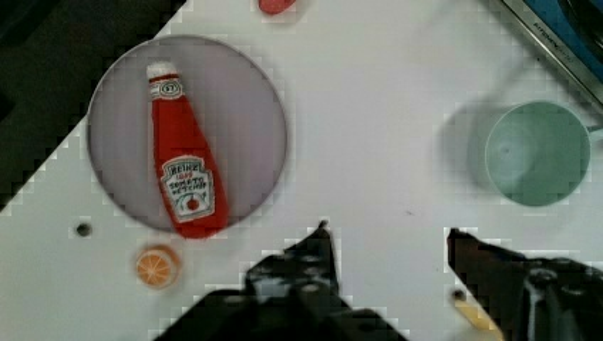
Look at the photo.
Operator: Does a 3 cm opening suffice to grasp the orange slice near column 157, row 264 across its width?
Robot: no
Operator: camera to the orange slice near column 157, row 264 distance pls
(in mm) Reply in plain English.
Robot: In this image, the depth of the orange slice near column 157, row 264 is roughly 555 mm.
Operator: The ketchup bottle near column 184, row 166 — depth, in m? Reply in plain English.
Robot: The estimated depth of the ketchup bottle near column 184, row 166 from the camera is 0.511 m.
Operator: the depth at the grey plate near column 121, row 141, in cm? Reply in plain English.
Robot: In camera coordinates, the grey plate near column 121, row 141 has a depth of 55.3 cm.
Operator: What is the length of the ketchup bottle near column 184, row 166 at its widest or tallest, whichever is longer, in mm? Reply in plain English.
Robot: From one end to the other, the ketchup bottle near column 184, row 166 is roughly 222 mm.
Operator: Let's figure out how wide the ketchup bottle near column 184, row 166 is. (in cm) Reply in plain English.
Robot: A gripper closing on the ketchup bottle near column 184, row 166 needs an opening of about 6.2 cm.
